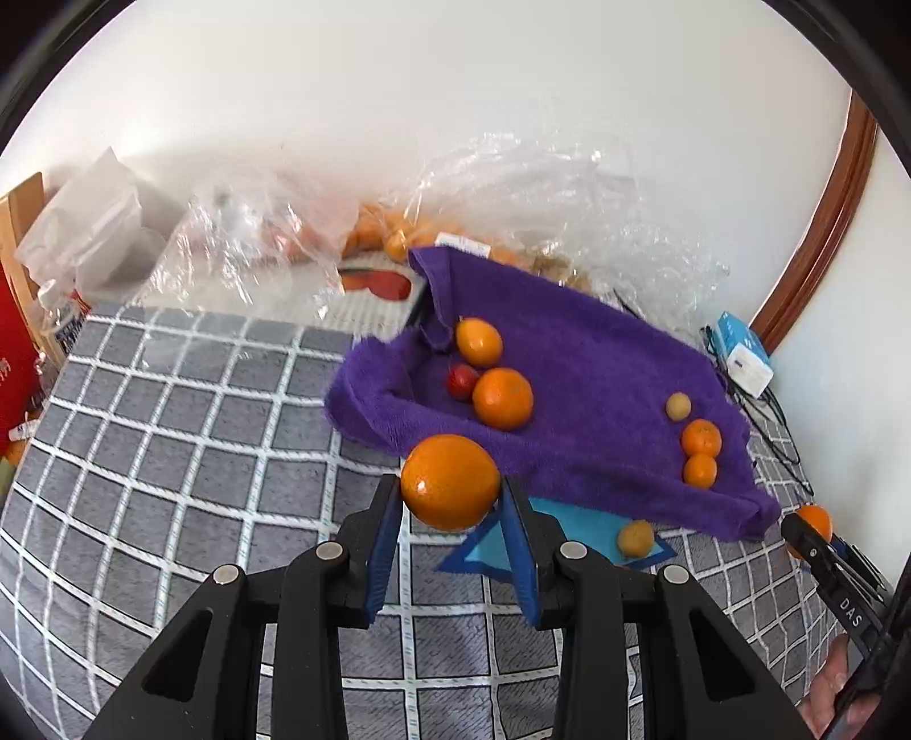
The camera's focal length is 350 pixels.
I'm curious how wide the orange @ (450,481) is. (Unit: centimeters) Answer in a sentence.
To grasp the orange @ (450,481), the gripper must open about 3.2 cm.
Which has more distance from the camera: the orange @ (450,481) or the purple towel? Answer in a sentence.
Of the pair the purple towel and the orange @ (450,481), the one farther out is the purple towel.
how far is it the red fruit @ (463,376) to the orange @ (450,481)
(Unit: centimeters) Answer in a sentence.
A string stretched from the red fruit @ (463,376) to the orange @ (450,481) would measure 12.7 cm.
What's the range from the camera to the red fruit (centimeters)? Answer in a sentence.
The camera sees the red fruit at a depth of 22.7 cm.
